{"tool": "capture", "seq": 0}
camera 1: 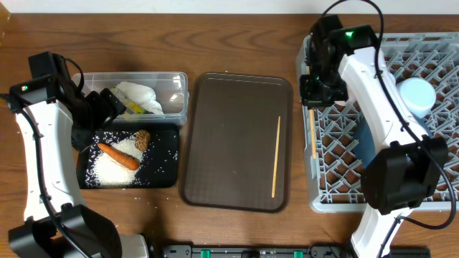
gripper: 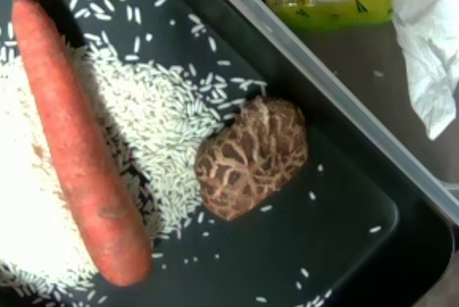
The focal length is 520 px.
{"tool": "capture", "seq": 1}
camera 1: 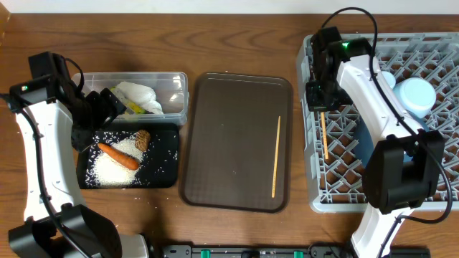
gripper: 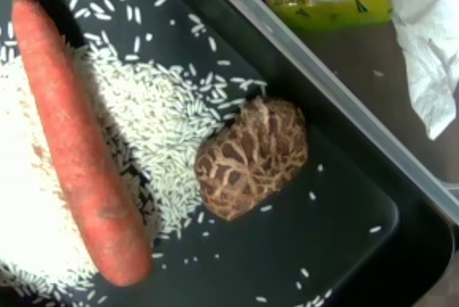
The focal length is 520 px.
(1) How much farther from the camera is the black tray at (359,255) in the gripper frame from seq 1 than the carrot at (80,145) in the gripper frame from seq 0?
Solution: 7.6 centimetres.
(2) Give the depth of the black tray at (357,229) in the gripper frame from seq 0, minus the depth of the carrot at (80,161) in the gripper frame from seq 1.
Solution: 6.8 centimetres.
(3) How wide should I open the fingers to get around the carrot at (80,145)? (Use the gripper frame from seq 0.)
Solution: ~2.5 centimetres.
